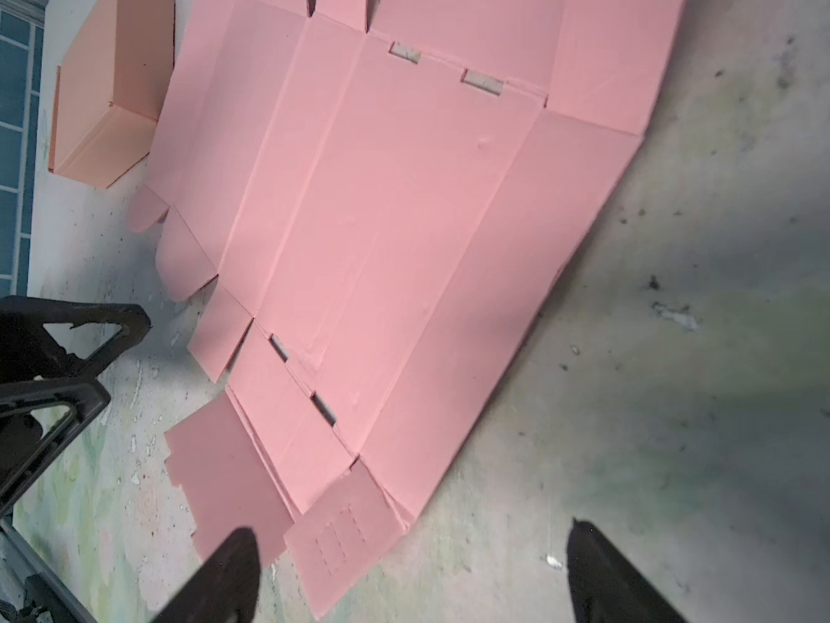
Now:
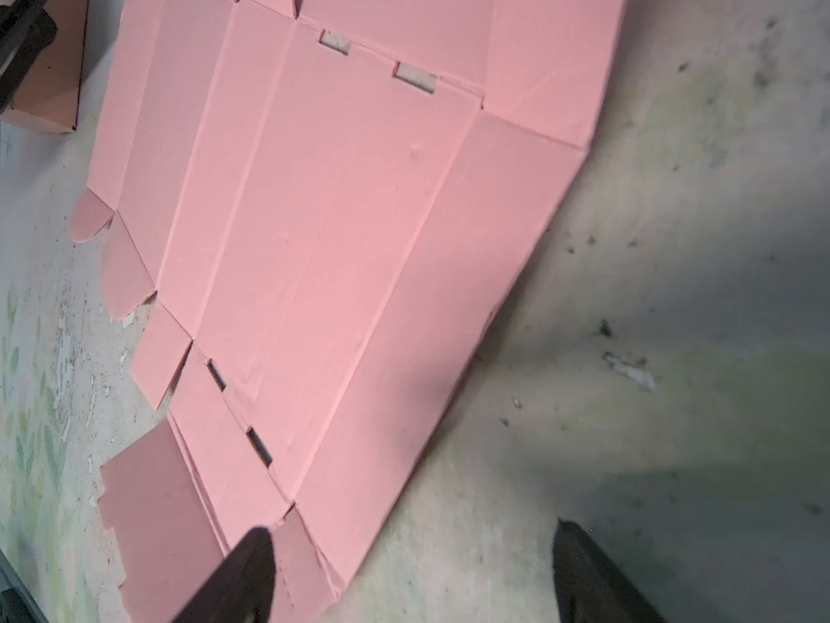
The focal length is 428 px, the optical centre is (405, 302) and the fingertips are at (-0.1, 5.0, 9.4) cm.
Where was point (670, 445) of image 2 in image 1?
[710, 374]
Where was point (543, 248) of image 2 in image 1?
[601, 220]
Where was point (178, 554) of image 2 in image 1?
[244, 506]
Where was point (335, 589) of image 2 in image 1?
[404, 523]
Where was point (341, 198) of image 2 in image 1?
[410, 185]
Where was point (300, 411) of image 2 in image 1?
[366, 373]
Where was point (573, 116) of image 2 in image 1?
[630, 111]
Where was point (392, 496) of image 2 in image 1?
[460, 436]
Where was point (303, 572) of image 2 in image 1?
[372, 512]
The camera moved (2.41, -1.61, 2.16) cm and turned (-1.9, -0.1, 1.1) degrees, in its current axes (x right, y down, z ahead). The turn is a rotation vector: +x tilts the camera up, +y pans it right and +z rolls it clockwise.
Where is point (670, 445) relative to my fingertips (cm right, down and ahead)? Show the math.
Same point in image 1: (710, 374)
Lens distortion: small
Corrected for the turn = (710, 374) rotated by (1.9, 0.1, -1.1) degrees = (711, 354)
Parallax in y = 354 - 445 = -91 px
Pixels from centre = 354 - 302 = 52 px
Depth = (focal length * move down - pixels from centre * move ahead) / parallax = (428 * (-1.61) - 52 * 2.16) / (-91) = (-689.08 - 112.32) / (-91) = -801.4 / (-91) = 8.8 cm
Right of the camera: about 5.4 cm
Down from the camera: about 2.7 cm
Offset = (right, down, depth) - fingertips = (5.4, 2.7, 8.8) - (-0.1, 5.0, 9.4) = (5.5, -2.3, -0.6) cm
Between the fingers? no
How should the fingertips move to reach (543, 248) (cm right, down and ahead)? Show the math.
Same point in image 1: (601, 220)
Lens distortion: small
Corrected for the turn = (601, 220) rotated by (1.9, 0.1, -1.1) degrees = (602, 201)
Parallax in x = 602 - 543 = 59 px
Pixels from centre = 602 - 405 = 197 px
Depth = (focal length * move right - pixels from centre * move ahead) / parallax = (428 * 2.41 - 197 * 2.16) / 59 = (1031.48 - 425.52) / 59 = 605.96 / 59 = 10.3 cm
Right of the camera = (x - centre x) * depth / focal length = (543 - 405) * 10.3 / 428 = 3.3 cm
Down from the camera = (y - centre y) * depth / focal length = (248 - 302) * 10.3 / 428 = -1.3 cm
Offset = (right, down, depth) - fingertips = (3.3, -1.3, 10.3) - (-0.1, 5.0, 9.4) = (3.4, -6.3, 0.9) cm
Between the fingers? no
